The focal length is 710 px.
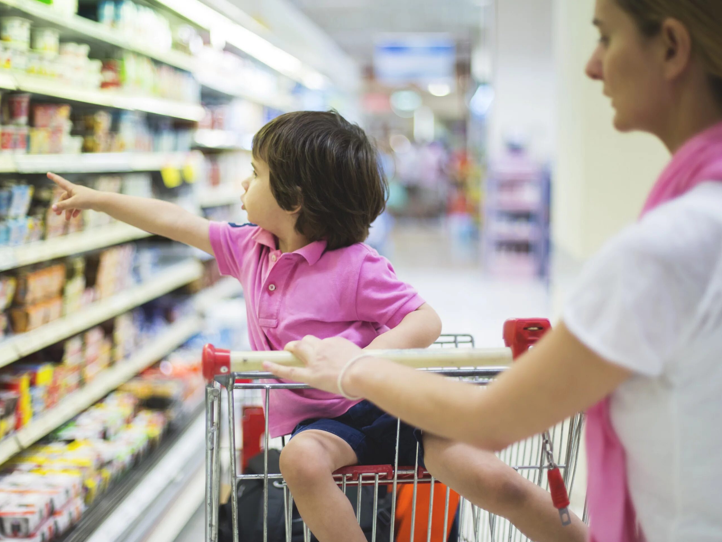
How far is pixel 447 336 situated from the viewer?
80.8 inches

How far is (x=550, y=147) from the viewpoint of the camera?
9.61m

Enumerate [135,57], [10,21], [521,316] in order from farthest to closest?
[521,316]
[135,57]
[10,21]

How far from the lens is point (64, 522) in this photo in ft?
7.80

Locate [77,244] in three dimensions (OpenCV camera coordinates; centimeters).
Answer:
(-109, -10, 270)

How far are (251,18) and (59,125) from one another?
270 cm

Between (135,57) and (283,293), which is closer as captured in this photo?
(283,293)

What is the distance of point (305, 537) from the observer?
5.39ft

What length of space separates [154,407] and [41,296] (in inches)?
43.2

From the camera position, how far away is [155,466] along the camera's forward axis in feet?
10.1

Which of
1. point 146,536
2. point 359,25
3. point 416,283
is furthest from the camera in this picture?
point 359,25

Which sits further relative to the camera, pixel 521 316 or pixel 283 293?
pixel 521 316

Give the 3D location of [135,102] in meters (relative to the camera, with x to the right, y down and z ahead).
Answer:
(-1.00, -0.75, 3.13)

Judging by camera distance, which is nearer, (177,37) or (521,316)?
(177,37)

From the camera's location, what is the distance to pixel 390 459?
168 cm

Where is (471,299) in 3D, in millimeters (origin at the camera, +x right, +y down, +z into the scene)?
(1214, 316, 7924)

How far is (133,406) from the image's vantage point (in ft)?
10.9

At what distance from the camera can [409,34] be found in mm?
12939

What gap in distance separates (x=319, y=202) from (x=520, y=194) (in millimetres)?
7954

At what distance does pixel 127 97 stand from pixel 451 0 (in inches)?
303

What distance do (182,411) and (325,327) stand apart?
7.00ft

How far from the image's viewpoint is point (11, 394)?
234cm

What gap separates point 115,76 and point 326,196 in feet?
5.81
